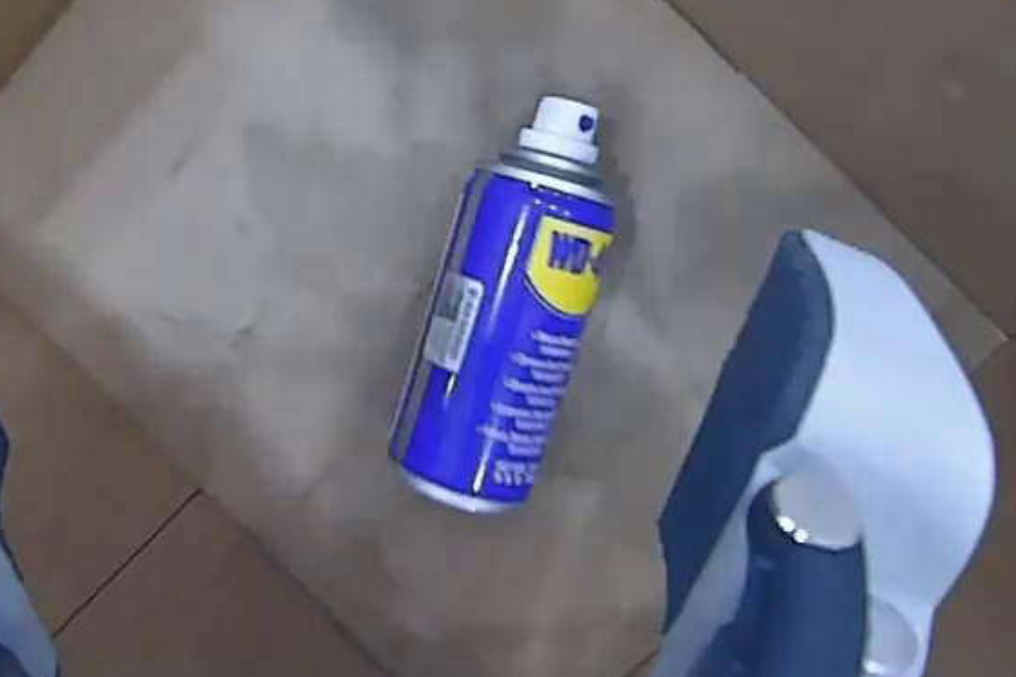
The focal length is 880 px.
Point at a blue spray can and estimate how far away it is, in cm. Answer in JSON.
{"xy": [508, 315], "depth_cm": 23.5}
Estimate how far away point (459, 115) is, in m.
0.276
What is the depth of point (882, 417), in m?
0.080
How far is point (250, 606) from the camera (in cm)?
26.9
